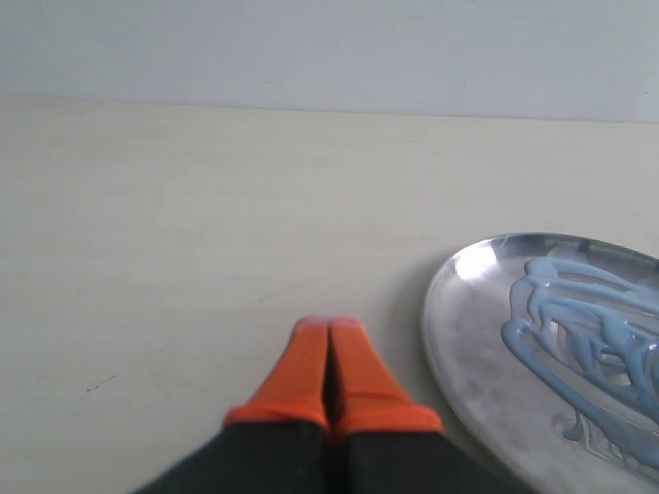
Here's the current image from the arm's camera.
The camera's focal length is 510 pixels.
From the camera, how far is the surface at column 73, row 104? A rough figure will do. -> 61 centimetres
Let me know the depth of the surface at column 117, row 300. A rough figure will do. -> 35 centimetres
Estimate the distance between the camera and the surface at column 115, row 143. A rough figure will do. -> 54 centimetres
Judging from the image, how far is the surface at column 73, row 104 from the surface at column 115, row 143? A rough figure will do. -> 12 centimetres
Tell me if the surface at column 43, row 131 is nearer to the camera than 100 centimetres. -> yes
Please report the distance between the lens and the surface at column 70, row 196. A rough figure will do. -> 45 centimetres
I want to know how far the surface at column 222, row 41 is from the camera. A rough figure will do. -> 60 centimetres
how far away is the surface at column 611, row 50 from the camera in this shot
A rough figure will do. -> 63 centimetres
